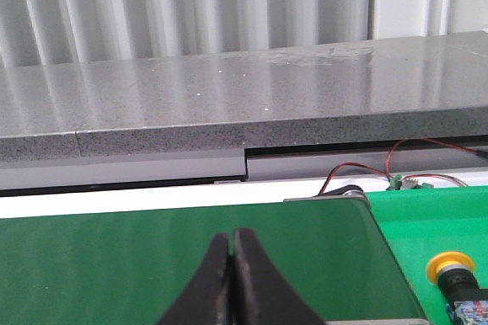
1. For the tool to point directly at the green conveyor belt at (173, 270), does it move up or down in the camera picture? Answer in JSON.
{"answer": "down"}
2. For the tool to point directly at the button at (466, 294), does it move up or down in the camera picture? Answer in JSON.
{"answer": "down"}
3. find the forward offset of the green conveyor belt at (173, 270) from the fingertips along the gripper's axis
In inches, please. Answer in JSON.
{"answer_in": 6.6}
